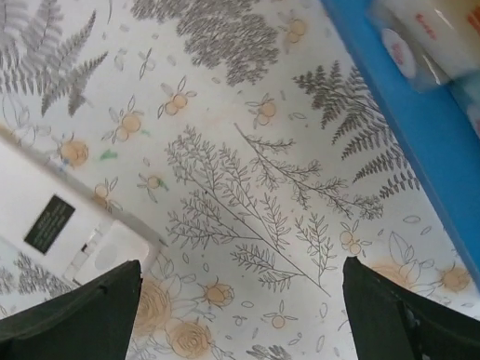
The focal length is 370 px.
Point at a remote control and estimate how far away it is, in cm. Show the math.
Position in the image: (35, 223)
Opposite edges: (24, 252), (69, 186)
Apparent span = sqrt((69 - 24)**2 + (252 - 186)**2) = 80 px
True span ~ 5.2 cm
Depth = focal length * true span / apparent span = 370 * 5.2 / 80 = 24.1 cm
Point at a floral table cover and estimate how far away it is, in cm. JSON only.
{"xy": [254, 181], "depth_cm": 25.5}
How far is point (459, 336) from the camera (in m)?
0.07
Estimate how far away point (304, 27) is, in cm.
24.9
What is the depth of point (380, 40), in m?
0.24
